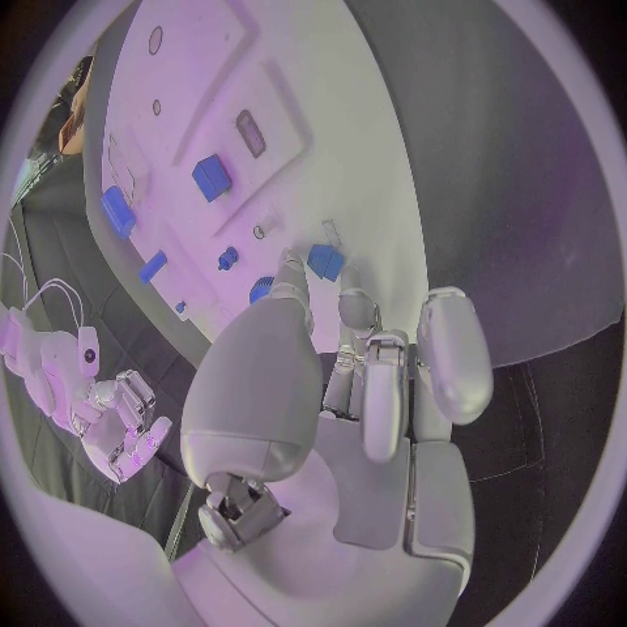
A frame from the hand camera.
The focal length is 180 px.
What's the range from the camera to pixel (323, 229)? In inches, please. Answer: 4.8 in
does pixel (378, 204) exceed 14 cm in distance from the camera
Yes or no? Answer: no
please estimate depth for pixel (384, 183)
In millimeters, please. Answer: 92 mm
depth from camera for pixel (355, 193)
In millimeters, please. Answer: 101 mm
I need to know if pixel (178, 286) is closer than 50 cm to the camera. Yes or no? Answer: yes
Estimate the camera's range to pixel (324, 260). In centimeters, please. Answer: 12.9 cm
